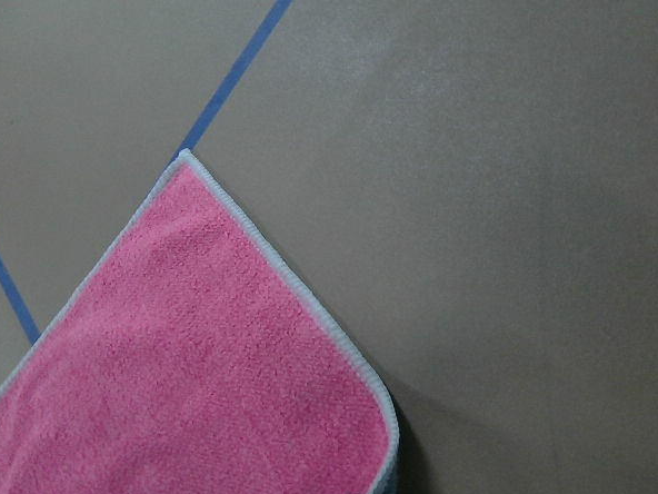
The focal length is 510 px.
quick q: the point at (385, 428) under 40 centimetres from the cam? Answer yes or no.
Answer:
yes
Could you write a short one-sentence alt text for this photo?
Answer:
A pink cloth with a pale blue-grey border lies on a plain grey surface marked with blue lines.
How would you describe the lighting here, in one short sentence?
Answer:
The lighting is fairly dim, with the right side and lower corner looking darker.
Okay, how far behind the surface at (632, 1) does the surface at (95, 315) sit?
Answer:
around 10.3 centimetres
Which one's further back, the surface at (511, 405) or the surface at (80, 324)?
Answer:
the surface at (80, 324)
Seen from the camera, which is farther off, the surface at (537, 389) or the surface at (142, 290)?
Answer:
the surface at (142, 290)
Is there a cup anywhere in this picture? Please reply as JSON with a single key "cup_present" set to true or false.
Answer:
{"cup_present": false}
